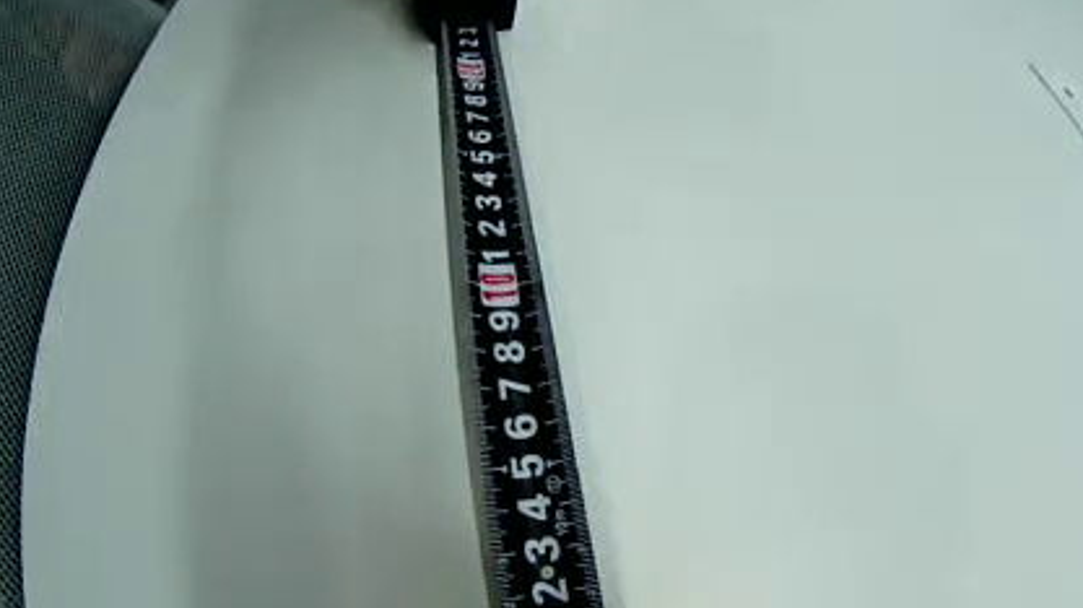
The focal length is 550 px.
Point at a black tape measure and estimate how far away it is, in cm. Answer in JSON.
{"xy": [538, 544], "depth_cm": 12.0}
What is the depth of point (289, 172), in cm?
17.7
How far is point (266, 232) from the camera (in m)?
0.168
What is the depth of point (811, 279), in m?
0.162
